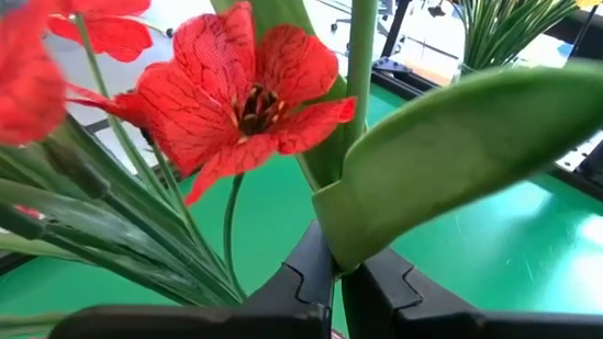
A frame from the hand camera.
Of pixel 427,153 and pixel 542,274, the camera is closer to pixel 427,153.
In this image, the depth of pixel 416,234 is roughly 38.0 cm.
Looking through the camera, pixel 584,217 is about 45.4 cm away.
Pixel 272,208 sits 37.1 cm from the camera.
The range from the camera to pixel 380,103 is 57.6 cm.
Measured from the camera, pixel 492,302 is 33.2 cm away.
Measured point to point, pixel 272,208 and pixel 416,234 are 15.5 cm apart.
